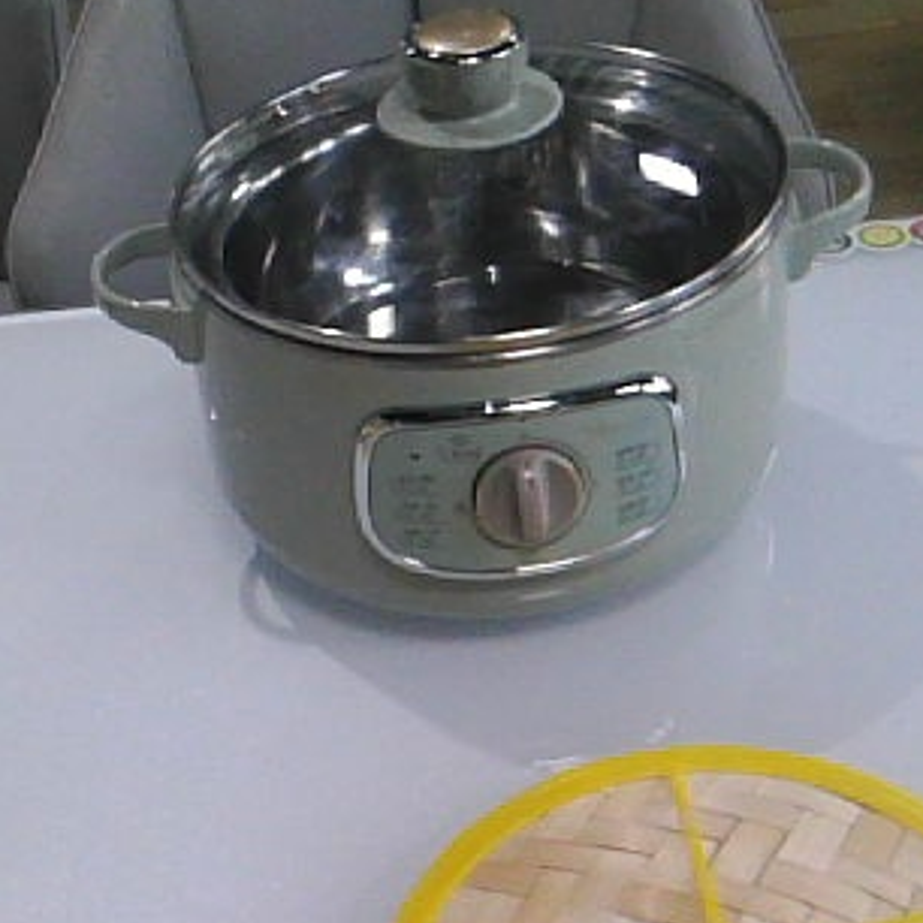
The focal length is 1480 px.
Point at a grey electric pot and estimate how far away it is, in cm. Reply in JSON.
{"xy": [478, 363], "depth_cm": 50.3}
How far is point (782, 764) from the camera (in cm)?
51.9
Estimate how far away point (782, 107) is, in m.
0.845
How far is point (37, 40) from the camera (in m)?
1.234
